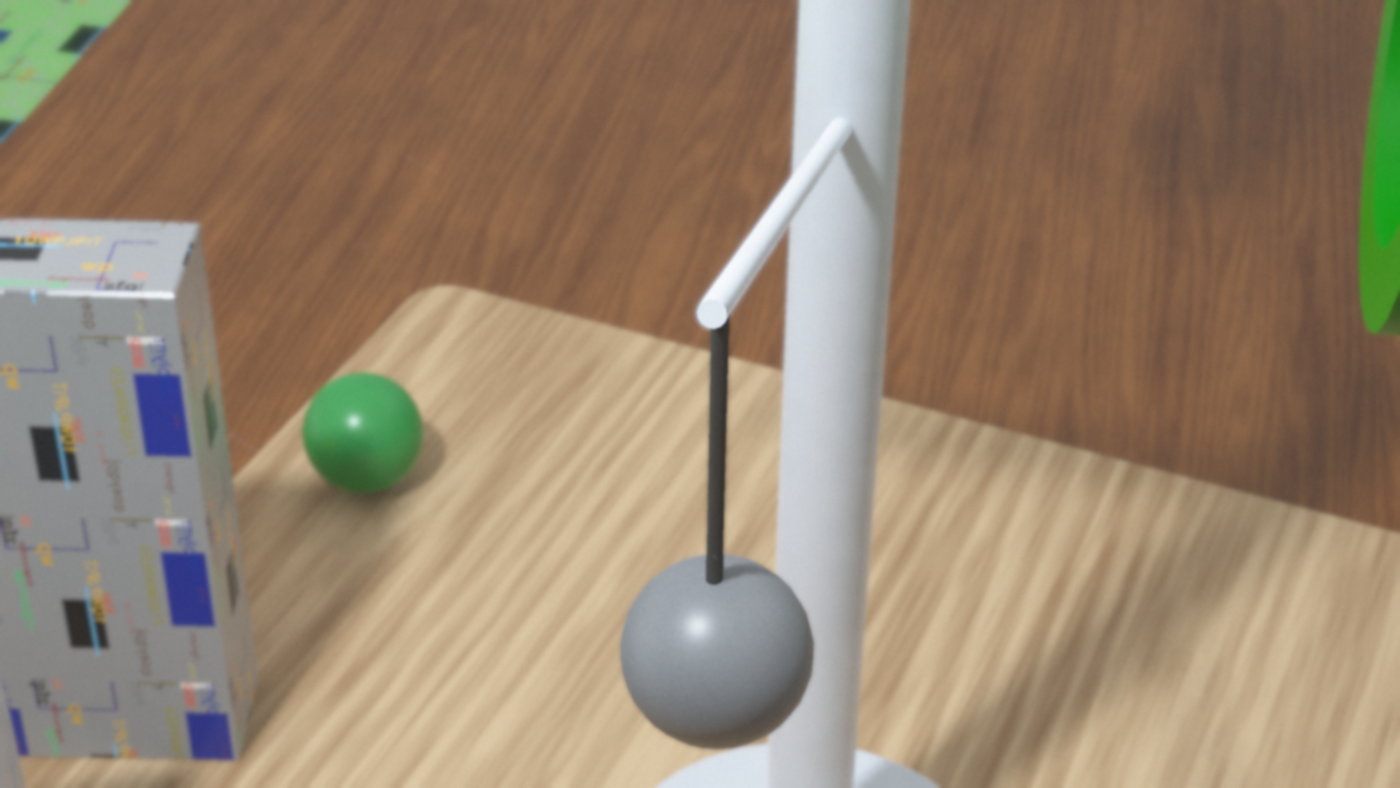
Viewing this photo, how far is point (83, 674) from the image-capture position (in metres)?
0.754

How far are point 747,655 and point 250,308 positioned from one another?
0.594 metres

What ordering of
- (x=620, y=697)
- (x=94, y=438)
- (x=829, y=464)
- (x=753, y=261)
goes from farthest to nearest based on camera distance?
(x=620, y=697), (x=94, y=438), (x=829, y=464), (x=753, y=261)

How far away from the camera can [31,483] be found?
2.326 feet

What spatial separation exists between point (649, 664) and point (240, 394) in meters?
0.533

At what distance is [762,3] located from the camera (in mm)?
1216

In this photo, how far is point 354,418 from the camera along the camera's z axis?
86.1cm

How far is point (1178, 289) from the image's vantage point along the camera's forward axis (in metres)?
1.009

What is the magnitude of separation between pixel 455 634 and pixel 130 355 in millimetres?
190

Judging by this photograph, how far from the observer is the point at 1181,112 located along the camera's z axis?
1131mm

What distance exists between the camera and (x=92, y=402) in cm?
69.1

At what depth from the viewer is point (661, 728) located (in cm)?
44.3

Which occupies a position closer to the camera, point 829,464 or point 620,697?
point 829,464

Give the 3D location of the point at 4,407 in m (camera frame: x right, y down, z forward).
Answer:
(-0.201, 0.004, 0.693)

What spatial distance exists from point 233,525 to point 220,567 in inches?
0.87

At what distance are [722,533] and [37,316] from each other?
312mm

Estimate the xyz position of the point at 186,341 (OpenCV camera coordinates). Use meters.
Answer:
(-0.147, -0.015, 0.685)

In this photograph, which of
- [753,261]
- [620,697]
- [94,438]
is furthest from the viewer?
[620,697]

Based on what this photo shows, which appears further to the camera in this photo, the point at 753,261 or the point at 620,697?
the point at 620,697

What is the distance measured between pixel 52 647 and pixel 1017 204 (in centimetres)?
49.3

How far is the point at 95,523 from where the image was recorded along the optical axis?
71.8 cm

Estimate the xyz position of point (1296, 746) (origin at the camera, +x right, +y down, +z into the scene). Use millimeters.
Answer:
(196, 116, 788)
